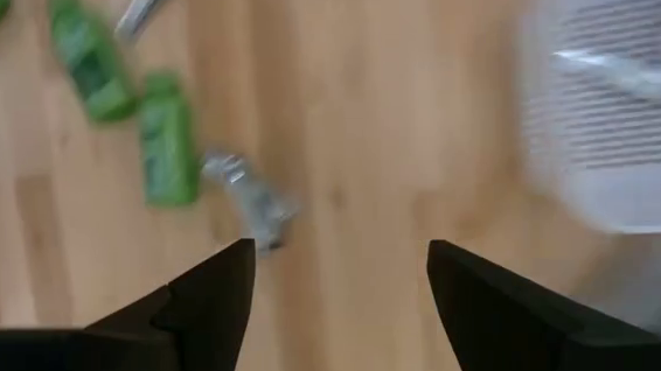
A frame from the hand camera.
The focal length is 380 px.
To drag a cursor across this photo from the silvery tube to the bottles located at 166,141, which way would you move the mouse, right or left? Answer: left
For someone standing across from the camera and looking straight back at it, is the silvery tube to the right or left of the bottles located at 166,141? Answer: left
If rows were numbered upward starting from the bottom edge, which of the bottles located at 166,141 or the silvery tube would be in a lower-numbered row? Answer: the bottles
